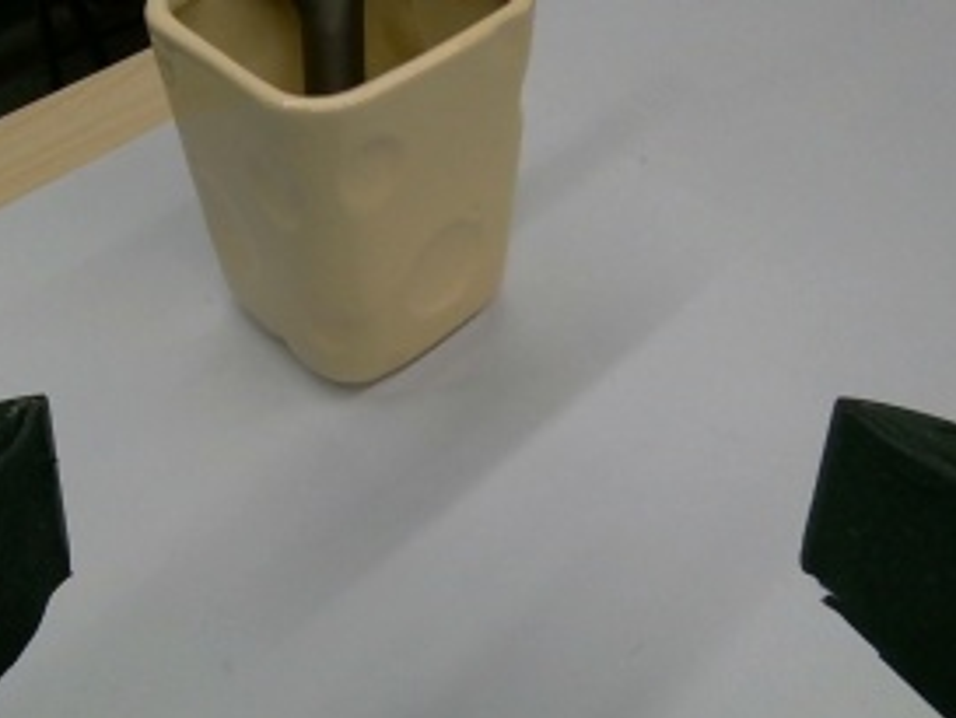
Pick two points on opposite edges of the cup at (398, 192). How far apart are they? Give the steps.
Real size ≈ 9.6 cm
Edge pixels: (197, 192), (513, 192)
Apparent size = 513 − 197 = 316 px
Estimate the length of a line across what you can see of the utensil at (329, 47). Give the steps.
Real size ≈ 1.7 cm
Edge pixels: (302, 47), (362, 47)
Apparent size = 362 − 302 = 60 px
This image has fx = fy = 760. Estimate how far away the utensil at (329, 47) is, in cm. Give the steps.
Depth = focal length × real size / apparent size = 760 × 1.7 / 60 = 21.5 cm
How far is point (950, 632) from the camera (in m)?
0.07
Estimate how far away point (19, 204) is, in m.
0.32
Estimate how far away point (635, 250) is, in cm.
29.0
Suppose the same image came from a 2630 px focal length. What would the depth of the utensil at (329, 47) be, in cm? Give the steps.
Depth = focal length × real size / apparent size = 2630 × 1.7 / 60 = 74.5 cm
